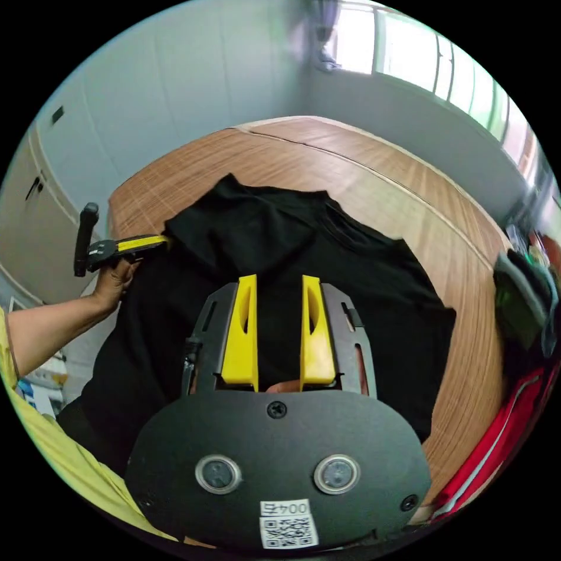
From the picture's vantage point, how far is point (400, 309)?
38.2cm

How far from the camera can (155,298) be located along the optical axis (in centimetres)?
34.8

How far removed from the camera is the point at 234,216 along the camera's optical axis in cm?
51.6

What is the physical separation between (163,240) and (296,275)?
0.40 metres

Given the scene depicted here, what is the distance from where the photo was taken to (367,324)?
0.36 meters

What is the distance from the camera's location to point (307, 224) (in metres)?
0.51

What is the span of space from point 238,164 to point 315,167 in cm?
39.7

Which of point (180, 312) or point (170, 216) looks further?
point (170, 216)

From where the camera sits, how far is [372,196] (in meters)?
0.64

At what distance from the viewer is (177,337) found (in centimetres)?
31.8

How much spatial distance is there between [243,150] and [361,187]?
717 millimetres

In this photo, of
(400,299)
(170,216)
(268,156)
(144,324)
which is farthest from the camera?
(268,156)

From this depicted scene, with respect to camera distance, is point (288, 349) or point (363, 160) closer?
point (288, 349)

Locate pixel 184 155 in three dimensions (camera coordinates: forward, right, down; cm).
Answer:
(81.8, -64.1, -84.9)

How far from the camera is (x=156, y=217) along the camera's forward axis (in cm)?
51.9

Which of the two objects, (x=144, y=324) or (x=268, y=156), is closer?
(x=144, y=324)

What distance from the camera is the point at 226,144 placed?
87.7 cm

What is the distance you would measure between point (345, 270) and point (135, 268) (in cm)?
61.0

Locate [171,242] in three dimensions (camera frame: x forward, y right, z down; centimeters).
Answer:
(43.0, -32.6, -11.8)

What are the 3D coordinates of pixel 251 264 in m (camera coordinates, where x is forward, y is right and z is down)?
(0.423, -0.076, -0.042)

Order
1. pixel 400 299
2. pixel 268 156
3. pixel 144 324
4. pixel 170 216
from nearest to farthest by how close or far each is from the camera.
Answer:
pixel 144 324 < pixel 400 299 < pixel 170 216 < pixel 268 156

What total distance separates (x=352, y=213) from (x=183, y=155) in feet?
3.72

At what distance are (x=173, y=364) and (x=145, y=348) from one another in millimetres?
89
